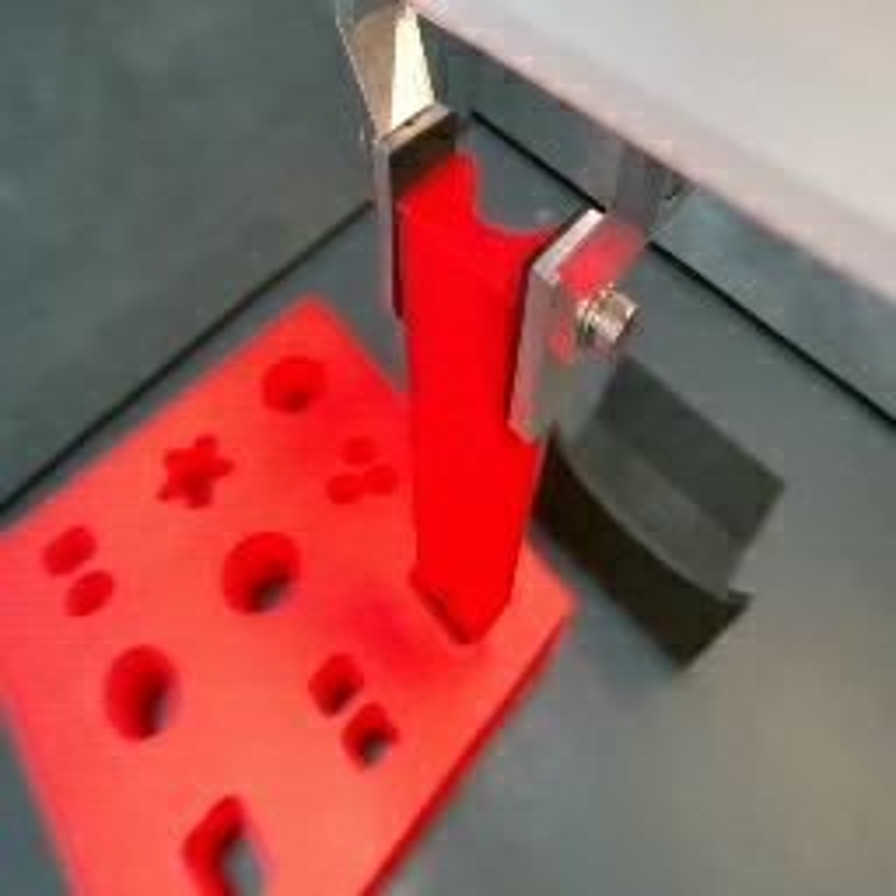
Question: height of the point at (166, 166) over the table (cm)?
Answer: The point at (166, 166) is 7.2 cm above the table.

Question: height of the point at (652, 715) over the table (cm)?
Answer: Relative to the table, the height of the point at (652, 715) is 0.0 cm.

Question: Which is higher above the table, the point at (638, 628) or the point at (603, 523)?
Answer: Of the point at (638, 628) and the point at (603, 523), the point at (603, 523) is higher.

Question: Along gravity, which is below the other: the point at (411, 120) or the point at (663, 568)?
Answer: The one that's lower is the point at (663, 568).

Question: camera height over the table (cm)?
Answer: The lens's height over the table is 31.4 cm.

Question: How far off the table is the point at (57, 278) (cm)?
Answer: Relative to the table, the height of the point at (57, 278) is 6.0 cm.

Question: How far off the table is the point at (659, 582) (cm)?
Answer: Measured up from the table, the point at (659, 582) is at 4.2 cm.

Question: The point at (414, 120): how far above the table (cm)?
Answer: Relative to the table, the height of the point at (414, 120) is 23.9 cm.

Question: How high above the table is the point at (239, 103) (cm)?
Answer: The point at (239, 103) is 7.7 cm above the table.

